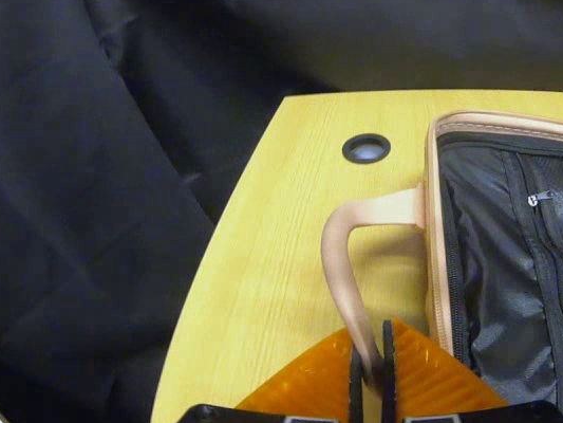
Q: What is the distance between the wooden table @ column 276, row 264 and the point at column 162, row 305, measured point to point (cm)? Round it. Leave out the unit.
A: 40
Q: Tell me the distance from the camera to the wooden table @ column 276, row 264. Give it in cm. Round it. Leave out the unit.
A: 26
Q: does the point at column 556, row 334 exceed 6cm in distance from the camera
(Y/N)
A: Y.
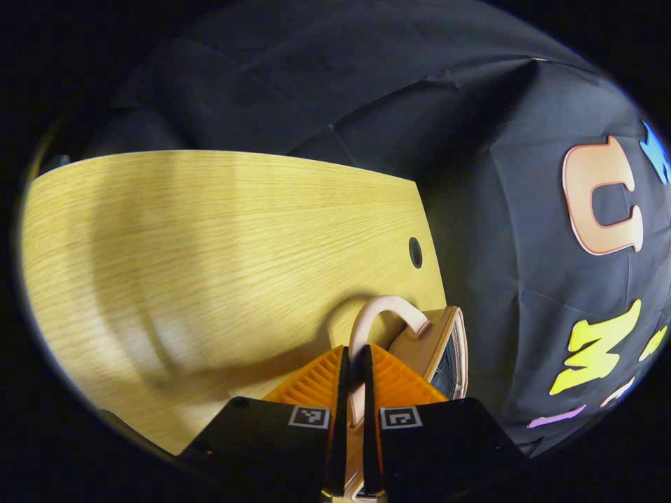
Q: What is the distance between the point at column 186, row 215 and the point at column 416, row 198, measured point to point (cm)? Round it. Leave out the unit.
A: 40
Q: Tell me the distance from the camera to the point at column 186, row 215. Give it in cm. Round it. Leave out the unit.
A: 9
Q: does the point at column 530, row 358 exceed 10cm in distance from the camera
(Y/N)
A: Y.
